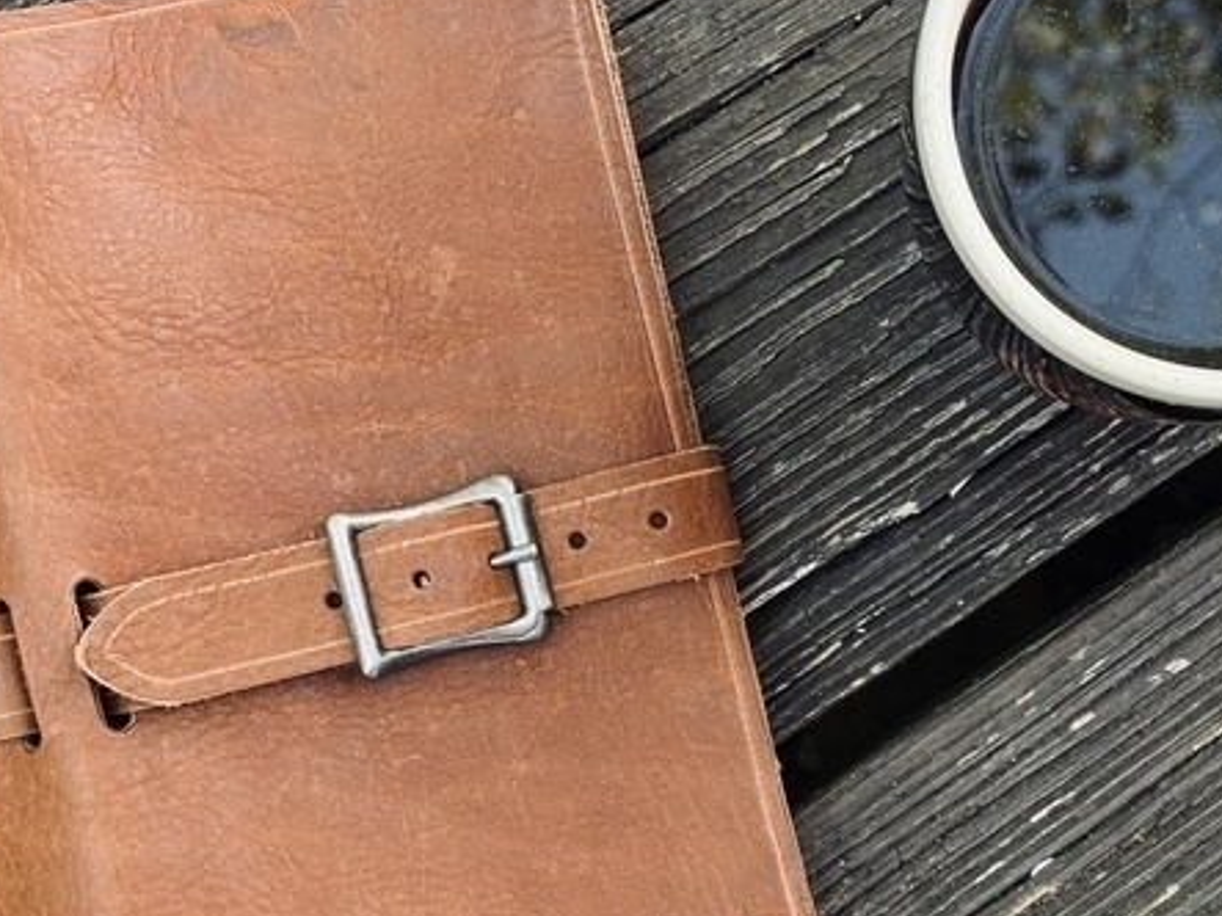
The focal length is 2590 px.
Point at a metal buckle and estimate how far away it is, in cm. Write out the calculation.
Pixel: (464, 638)
Opposite edges: (337, 600), (539, 553)
Size in pixels = √((539 - 337)² + (600 - 553)²) = 207 px
Physical size ≈ 3.4 cm
Depth = focal length · physical size / size in pixels = 2590 · 3.4 / 207 = 42.5 cm
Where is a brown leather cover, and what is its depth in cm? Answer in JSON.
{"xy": [197, 635], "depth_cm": 41.7}
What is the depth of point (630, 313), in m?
0.432
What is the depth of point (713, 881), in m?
0.440
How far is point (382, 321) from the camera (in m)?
0.427
